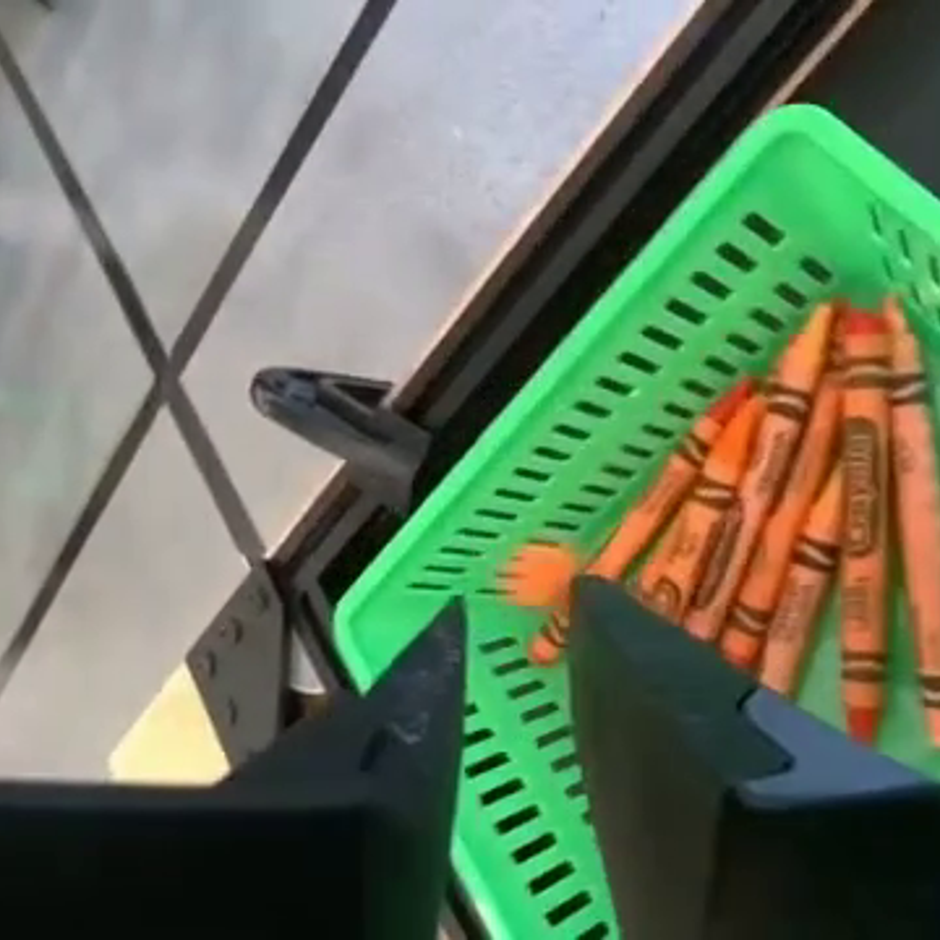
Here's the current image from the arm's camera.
Which direction, left or right, would the orange crayon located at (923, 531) travel in this view if relocated to the gripper's other side?
1: right
2: left
2
Are both of these false from the camera's view: 'the orange crayon is right of the gripper' and 'the gripper is left of the orange crayon'?
1: yes
2: no
2
